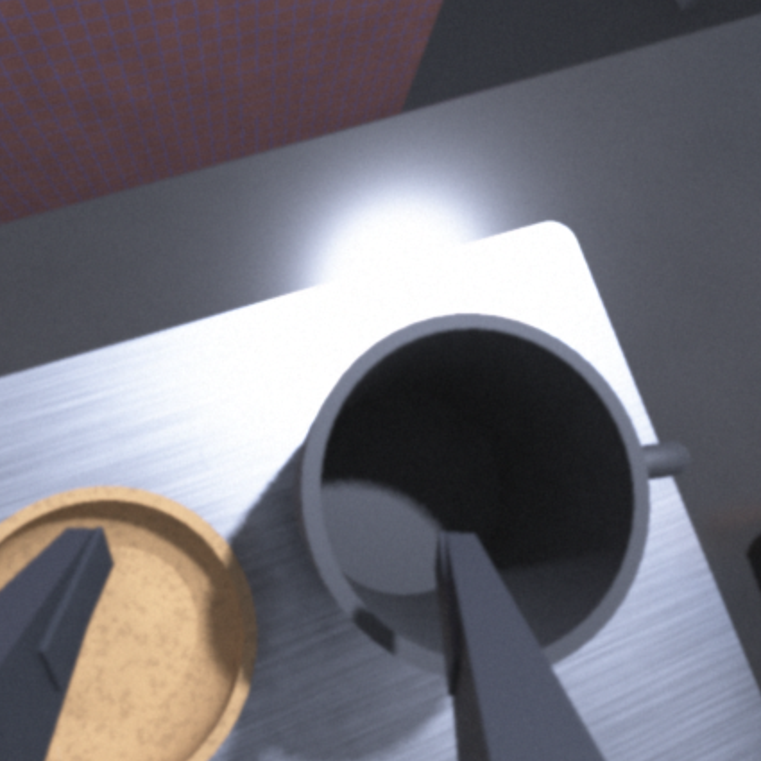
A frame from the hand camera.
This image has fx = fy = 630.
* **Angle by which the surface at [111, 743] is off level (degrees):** 33
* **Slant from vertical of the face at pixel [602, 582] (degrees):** 1
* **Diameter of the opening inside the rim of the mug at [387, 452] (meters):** 0.08
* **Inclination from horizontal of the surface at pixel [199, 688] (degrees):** 35
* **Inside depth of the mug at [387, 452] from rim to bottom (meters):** 0.08
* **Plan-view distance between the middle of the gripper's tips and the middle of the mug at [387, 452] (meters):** 0.05
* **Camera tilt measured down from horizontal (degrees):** 75
